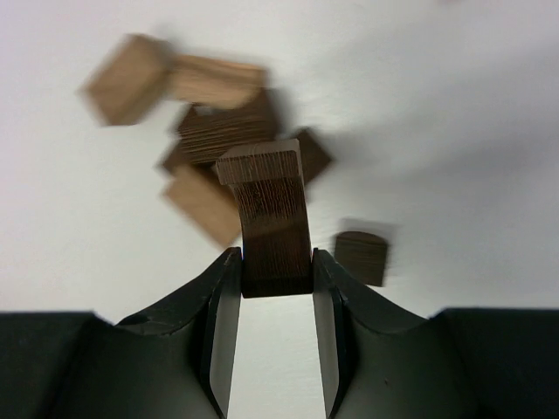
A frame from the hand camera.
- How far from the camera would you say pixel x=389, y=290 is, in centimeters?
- 23.4 cm from the camera.
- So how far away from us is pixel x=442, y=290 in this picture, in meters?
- Approximately 0.223 m.
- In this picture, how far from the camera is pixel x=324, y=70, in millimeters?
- Maybe 214 mm.
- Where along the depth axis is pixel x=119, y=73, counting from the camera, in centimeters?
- The camera is 22.8 cm from pixel x=119, y=73.
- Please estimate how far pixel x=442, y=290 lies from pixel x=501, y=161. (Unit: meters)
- 0.088 m or so.
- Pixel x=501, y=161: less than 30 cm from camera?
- Yep.
